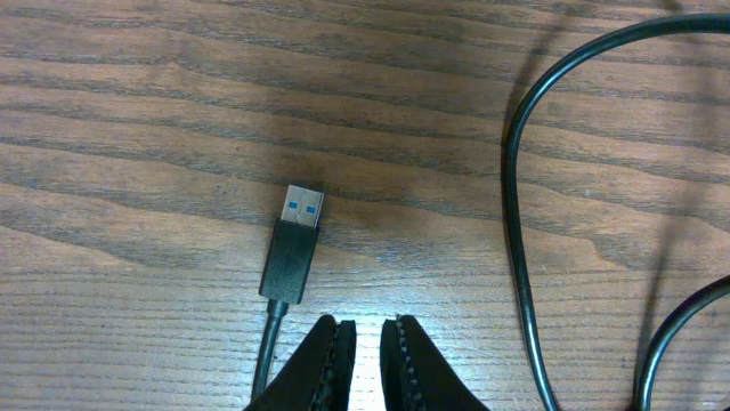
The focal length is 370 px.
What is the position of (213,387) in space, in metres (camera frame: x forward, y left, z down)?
(0.135, 0.057, 0.066)

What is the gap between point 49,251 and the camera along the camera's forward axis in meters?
0.128

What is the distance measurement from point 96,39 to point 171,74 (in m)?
0.027

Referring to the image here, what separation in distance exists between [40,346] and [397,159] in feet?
0.471

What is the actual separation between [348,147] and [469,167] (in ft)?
0.142

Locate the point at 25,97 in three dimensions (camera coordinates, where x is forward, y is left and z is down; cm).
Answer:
(12.3, 11.5, -3.6)

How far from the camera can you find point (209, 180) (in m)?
0.128

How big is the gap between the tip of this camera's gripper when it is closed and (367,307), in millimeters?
39

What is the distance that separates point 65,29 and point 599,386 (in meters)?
0.229

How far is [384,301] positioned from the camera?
13.4cm

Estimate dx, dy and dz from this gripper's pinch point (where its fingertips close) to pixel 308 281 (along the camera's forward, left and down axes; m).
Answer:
(0.037, 0.020, -0.007)

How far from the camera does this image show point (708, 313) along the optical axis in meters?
0.140

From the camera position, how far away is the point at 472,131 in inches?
5.12

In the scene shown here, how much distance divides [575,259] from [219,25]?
0.493ft

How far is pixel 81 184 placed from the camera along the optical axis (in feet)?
0.414

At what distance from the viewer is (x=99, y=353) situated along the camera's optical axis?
13.2cm

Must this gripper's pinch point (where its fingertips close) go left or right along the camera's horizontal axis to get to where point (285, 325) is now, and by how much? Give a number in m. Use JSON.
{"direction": "left", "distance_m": 0.029}

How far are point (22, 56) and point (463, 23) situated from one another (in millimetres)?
148

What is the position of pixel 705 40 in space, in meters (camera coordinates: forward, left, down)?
(0.130, -0.120, -0.059)

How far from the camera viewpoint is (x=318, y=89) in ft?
0.416

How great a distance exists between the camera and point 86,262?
129mm

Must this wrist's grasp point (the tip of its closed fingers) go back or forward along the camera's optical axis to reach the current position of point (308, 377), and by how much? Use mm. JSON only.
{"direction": "back", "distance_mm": 32}
